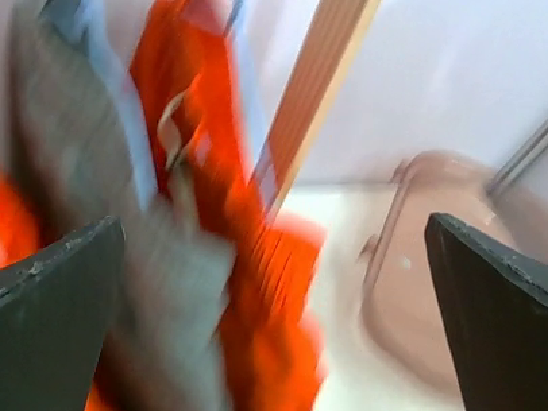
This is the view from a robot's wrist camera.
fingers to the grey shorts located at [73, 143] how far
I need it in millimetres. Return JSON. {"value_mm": 227}
